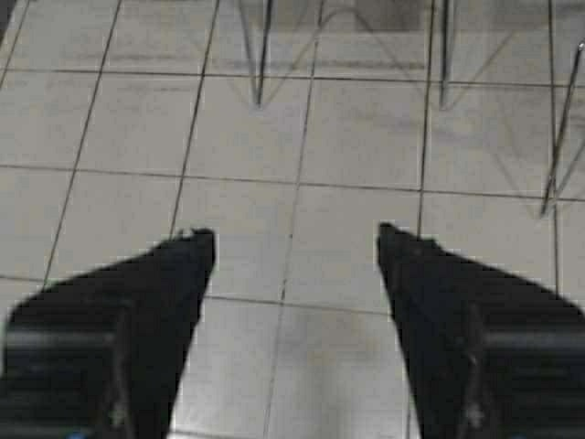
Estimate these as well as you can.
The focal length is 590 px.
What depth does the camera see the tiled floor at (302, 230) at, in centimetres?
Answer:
~134.9 cm
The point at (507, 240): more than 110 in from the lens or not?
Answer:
No
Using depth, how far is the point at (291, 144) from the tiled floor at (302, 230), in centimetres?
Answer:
~21.2 cm
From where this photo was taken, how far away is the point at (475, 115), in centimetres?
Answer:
~139.3 cm
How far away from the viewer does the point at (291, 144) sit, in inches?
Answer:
~55.7 in
